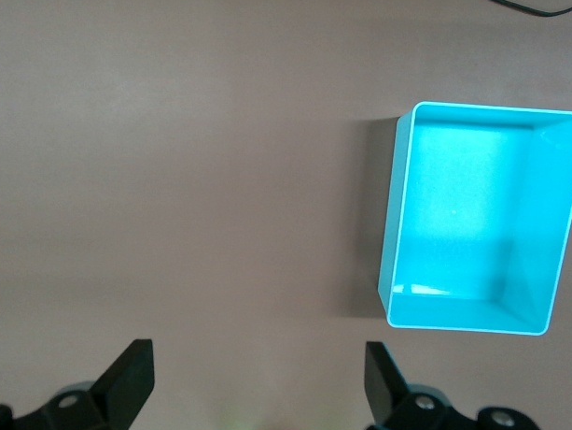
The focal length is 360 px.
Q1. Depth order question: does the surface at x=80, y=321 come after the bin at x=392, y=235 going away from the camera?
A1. yes

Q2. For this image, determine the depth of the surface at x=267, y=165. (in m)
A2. 0.589 metres

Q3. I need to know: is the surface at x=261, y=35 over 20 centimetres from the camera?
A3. yes

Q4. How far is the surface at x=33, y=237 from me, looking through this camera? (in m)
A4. 0.615 metres

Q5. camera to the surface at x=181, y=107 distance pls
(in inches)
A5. 22.6 inches

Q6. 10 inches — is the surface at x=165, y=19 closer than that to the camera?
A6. no

